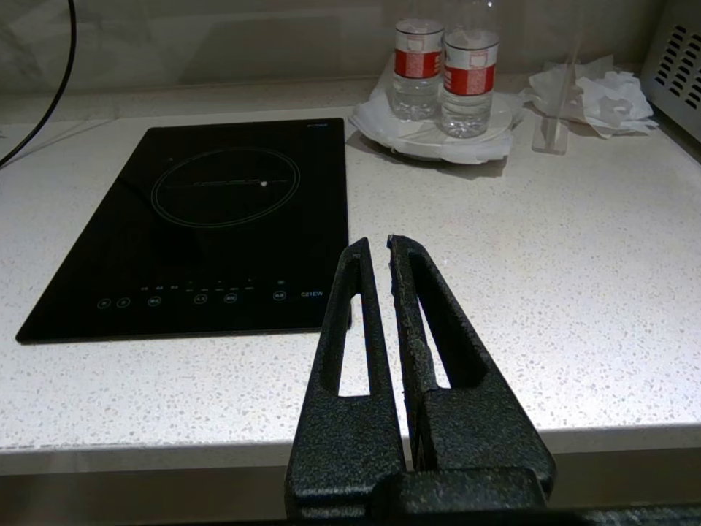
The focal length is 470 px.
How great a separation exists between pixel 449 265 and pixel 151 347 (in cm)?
29.3

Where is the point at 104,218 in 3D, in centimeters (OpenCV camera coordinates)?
(-29.3, -5.3, 55.6)

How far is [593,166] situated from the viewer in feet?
2.001

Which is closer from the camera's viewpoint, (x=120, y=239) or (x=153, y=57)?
(x=120, y=239)

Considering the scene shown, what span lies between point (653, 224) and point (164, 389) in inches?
20.76

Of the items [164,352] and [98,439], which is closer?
[98,439]

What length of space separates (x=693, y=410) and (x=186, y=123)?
0.727m

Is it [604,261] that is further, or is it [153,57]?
[153,57]

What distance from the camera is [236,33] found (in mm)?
709

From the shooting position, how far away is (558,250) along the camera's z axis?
49.2 centimetres

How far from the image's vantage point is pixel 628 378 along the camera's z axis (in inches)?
14.82

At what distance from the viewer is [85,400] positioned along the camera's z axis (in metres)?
0.377

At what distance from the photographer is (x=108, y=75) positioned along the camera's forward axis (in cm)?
74.5

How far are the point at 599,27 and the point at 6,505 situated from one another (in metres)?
0.960

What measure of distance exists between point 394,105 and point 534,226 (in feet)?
0.853

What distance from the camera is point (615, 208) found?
542mm

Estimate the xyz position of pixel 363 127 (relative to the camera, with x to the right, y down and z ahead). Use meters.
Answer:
(0.016, -0.181, 0.630)

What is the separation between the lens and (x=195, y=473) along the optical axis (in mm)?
416

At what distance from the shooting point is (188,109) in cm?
76.2

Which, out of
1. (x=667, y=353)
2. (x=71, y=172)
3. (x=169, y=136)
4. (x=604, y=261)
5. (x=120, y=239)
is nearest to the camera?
(x=667, y=353)

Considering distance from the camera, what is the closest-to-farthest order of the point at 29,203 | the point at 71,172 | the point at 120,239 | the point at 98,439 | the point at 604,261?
the point at 98,439 < the point at 604,261 < the point at 120,239 < the point at 29,203 < the point at 71,172

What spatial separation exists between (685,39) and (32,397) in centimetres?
84.6

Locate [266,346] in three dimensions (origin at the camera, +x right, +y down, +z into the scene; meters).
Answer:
(-0.074, 0.073, 0.412)
